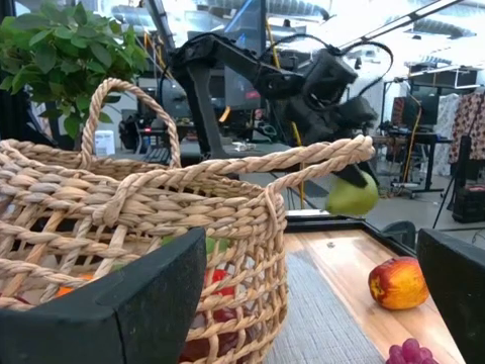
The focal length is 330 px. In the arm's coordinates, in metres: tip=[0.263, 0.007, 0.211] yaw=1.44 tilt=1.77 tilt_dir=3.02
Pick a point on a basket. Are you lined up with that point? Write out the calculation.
Basket: pixel (72, 211)
Going straight down, the gripper lands: below the image
Offset right in the image: about -0.134 m
Offset up in the image: about 0.076 m
Image right, in the arm's axes = (cos(yaw), sin(yaw)) = (cos(1.44), sin(1.44)) = (0.130, 0.991)
Image up, in the arm's axes = (-sin(yaw), cos(yaw)) = (-0.991, 0.130)
Move = offset right * image right + offset up * image up = -0.134 * (0.130, 0.991) + 0.076 * (-0.991, 0.130) = (-0.093, -0.123) m
New position = tip + move = (0.263, 0.007) + (-0.093, -0.123) = (0.170, -0.116) m
Length of the move = sqrt((-0.093)^2 + (-0.123)^2) = 0.154 m
Lined up (within 0.02 m)? 0.154 >= 0.02, so no
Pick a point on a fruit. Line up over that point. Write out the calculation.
Fruit: pixel (395, 279)
Going straight down, the gripper lands: below the image
Offset right in the image: about 0.151 m
Offset up in the image: about 0.331 m
Image right, in the arm's axes = (cos(yaw), sin(yaw)) = (cos(1.44), sin(1.44)) = (0.130, 0.991)
Image up, in the arm's axes = (-sin(yaw), cos(yaw)) = (-0.991, 0.130)
Move = offset right * image right + offset up * image up = 0.151 * (0.130, 0.991) + 0.331 * (-0.991, 0.130) = (-0.308, 0.193) m
New position = tip + move = (0.263, 0.007) + (-0.308, 0.193) = (-0.045, 0.200) m
Length of the move = sqrt((-0.308)^2 + 0.193^2) = 0.363 m
Lined up already (within 0.02 m)? 0.363 >= 0.02, so no
